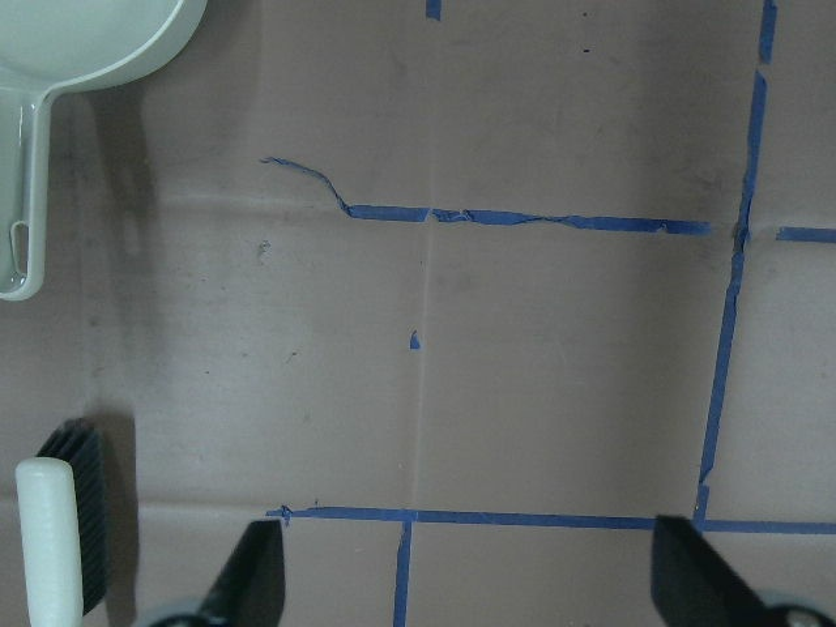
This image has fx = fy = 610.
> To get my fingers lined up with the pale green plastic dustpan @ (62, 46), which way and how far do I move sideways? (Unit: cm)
Should be 26.1 cm to the left.
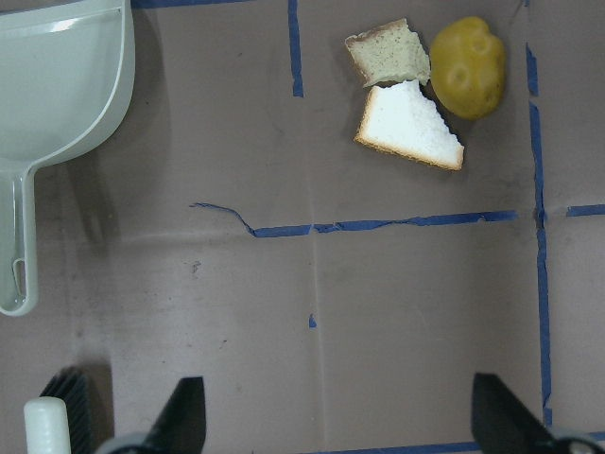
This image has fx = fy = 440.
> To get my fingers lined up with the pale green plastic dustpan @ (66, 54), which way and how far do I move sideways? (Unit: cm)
Should be 25.1 cm to the left.
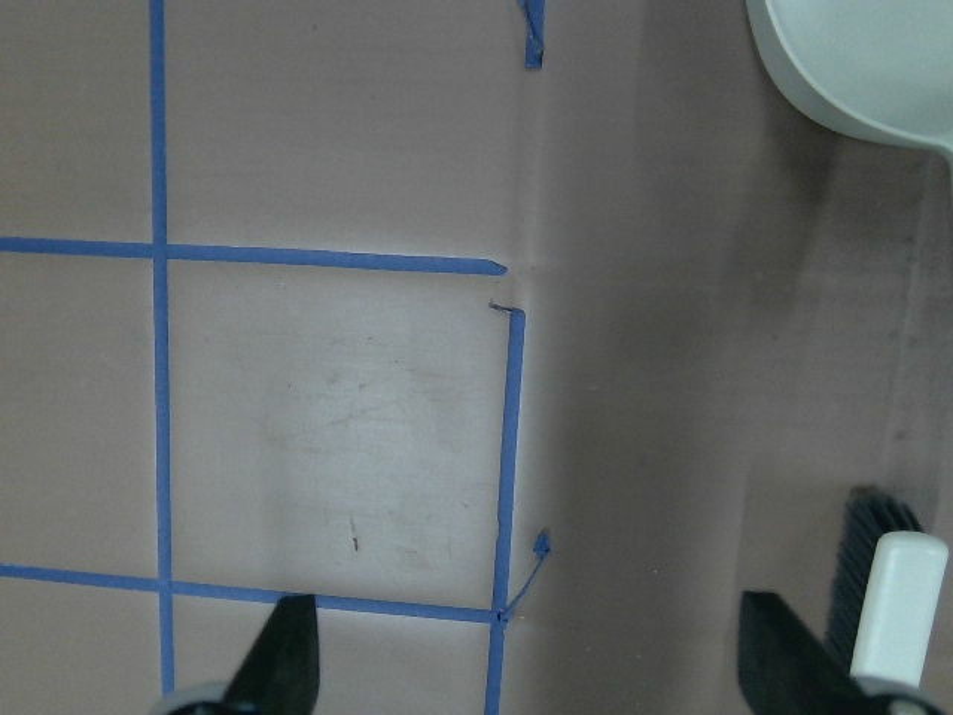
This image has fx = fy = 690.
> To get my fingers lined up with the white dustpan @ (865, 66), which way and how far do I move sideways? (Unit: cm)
Should be 21.2 cm to the right.
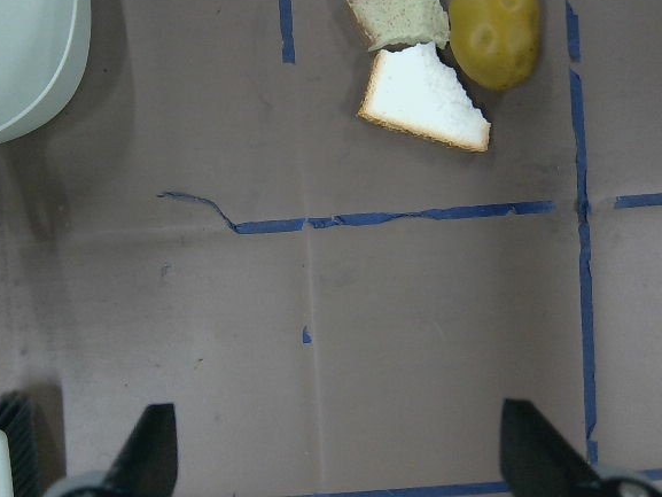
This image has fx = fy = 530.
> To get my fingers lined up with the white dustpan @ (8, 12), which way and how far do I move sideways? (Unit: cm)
Should be 25.1 cm to the left.
